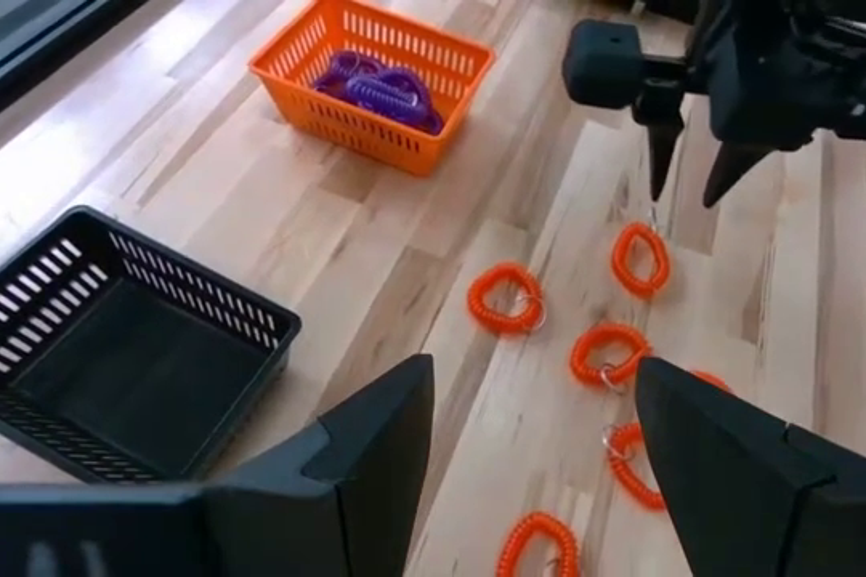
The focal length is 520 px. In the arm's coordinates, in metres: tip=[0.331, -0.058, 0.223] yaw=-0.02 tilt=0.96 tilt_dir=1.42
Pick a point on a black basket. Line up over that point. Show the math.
Black basket: pixel (135, 347)
Going straight down, the gripper lands at: (443, 545)
Error right in the image ≈ -0.195 m
Error up in the image ≈ 0.103 m
Image right, in the arm's axes = (cos(yaw), sin(yaw)) = (cos(-0.02), sin(-0.02)) = (1.000, -0.020)
Image up, in the arm's axes = (-sin(yaw), cos(yaw)) = (0.020, 1.000)
Move = error right × image right + error up × image up = -0.195 × (1.000, -0.020) + 0.103 × (0.020, 1.000) = (-0.193, 0.107) m
Goal = tip + move = (0.331, -0.058) + (-0.193, 0.107) = (0.138, 0.049) m
Distance to move = √((-0.193)² + 0.107²) = 0.221 m
Already lined up (within 0.02 m)? 0.221 ≥ 0.02, so no
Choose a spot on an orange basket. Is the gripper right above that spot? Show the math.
Orange basket: pixel (339, 24)
Going straight down, the gripper lands at: (443, 545)
Error right in the image ≈ -0.119 m
Error up in the image ≈ 0.387 m
Image right, in the arm's axes = (cos(yaw), sin(yaw)) = (cos(-0.02), sin(-0.02)) = (1.000, -0.020)
Image up, in the arm's axes = (-sin(yaw), cos(yaw)) = (0.020, 1.000)
Move = error right × image right + error up × image up = -0.119 × (1.000, -0.020) + 0.387 × (0.020, 1.000) = (-0.111, 0.389) m
Goal = tip + move = (0.331, -0.058) + (-0.111, 0.389) = (0.220, 0.331) m
Distance to move = √((-0.111)² + 0.389²) = 0.405 m
Lined up (within 0.02 m)? 0.405 ≥ 0.02, so no
